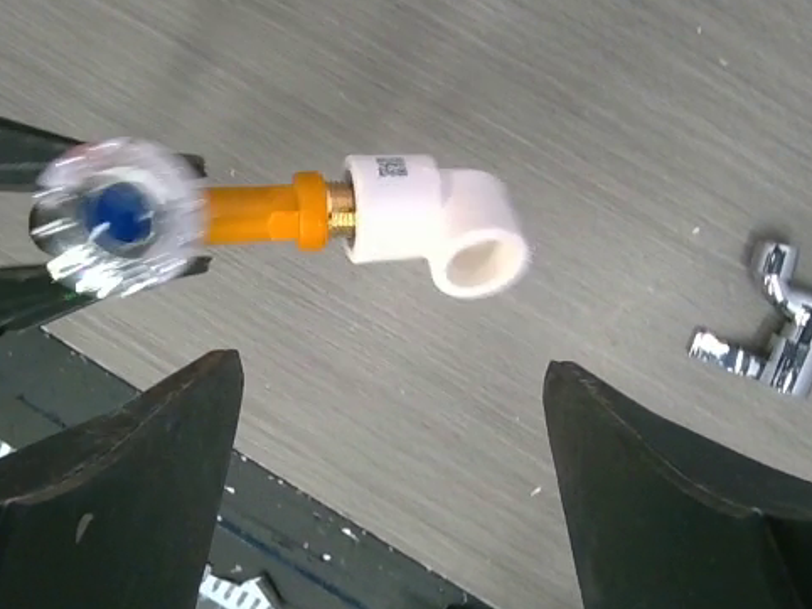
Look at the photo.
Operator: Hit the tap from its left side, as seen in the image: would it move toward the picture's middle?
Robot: no
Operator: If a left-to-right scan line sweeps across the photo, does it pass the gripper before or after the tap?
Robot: before
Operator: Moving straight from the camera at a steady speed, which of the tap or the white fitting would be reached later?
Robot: the tap
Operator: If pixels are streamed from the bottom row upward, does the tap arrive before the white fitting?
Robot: yes
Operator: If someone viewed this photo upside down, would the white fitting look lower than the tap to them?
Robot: yes
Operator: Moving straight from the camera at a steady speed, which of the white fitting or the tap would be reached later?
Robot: the tap
